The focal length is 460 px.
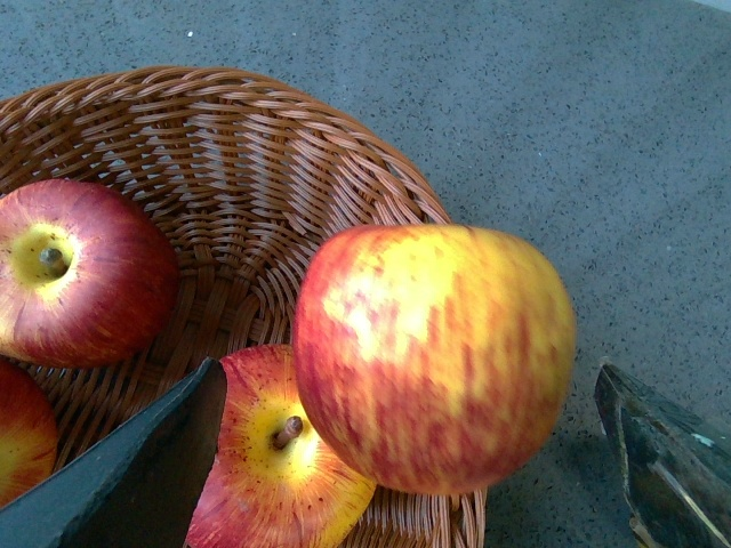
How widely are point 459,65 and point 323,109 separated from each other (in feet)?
0.522

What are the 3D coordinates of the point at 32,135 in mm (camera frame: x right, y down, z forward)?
(-134, -58, 182)

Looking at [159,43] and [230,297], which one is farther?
[159,43]

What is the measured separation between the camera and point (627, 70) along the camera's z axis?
1.066 ft

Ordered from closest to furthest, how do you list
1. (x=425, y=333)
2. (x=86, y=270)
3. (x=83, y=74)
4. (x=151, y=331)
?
(x=425, y=333) → (x=86, y=270) → (x=151, y=331) → (x=83, y=74)

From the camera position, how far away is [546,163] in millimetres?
284

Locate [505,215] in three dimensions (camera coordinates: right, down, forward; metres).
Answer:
(0.082, -0.038, 0.267)

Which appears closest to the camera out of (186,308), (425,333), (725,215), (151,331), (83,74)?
(425,333)

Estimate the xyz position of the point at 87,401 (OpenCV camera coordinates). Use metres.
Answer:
(-0.118, 0.052, 0.192)

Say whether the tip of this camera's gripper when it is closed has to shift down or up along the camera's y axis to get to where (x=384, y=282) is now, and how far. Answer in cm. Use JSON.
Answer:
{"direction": "up", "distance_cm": 2.1}

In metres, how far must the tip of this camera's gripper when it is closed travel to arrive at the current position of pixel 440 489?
0.027

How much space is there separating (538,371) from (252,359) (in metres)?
0.092

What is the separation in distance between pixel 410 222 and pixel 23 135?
15.8cm

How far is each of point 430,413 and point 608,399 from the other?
0.123 ft

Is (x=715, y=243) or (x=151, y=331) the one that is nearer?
(x=151, y=331)

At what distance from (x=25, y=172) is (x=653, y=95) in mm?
379

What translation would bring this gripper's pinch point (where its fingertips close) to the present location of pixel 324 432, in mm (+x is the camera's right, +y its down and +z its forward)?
(-19, 16, 10)

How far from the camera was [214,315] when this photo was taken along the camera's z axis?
0.689ft

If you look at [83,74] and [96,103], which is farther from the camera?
[83,74]

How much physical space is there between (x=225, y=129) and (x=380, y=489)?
0.543 ft

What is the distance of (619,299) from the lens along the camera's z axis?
0.256 m

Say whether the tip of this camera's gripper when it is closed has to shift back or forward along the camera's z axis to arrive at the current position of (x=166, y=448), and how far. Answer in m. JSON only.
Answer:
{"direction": "back", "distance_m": 0.026}

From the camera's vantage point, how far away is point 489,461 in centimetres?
9.7

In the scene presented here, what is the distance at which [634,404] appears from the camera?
85 mm

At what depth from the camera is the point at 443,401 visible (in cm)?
9.1

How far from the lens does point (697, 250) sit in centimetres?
27.5

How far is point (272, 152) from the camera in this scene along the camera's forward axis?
205 millimetres
